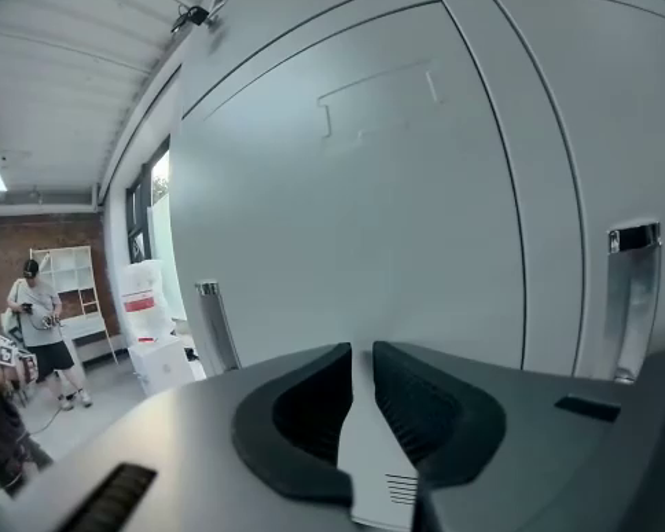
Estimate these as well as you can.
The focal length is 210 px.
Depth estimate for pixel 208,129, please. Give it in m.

Approximately 0.147 m.

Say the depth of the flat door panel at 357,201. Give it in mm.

Approximately 96 mm.

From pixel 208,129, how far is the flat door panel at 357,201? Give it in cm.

Approximately 15.7 cm.

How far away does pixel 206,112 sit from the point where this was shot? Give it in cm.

Approximately 14.6 cm.

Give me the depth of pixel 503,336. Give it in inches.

Approximately 2.9 in.

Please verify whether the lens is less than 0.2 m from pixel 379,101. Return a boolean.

True

